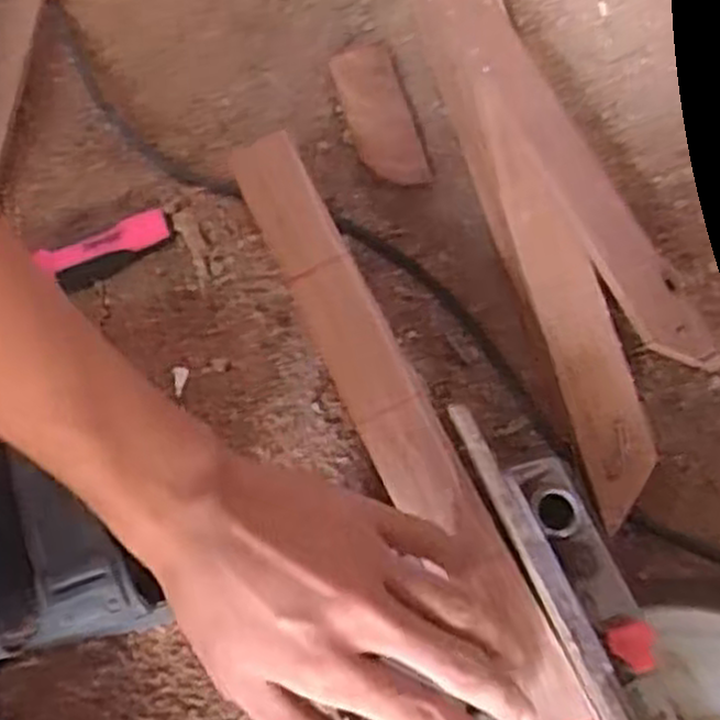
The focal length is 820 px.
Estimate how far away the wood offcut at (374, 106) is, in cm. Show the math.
Opposite edges: (355, 45), (404, 187)
Physical span ≈ 8.9 cm
Apparent span = √((404 − 355)² + (187 − 45)²) = 150 px
Distance from the camera = focal length × physical span ÷ apparent span = 820 × 8.9 ÷ 150 = 48.7 cm
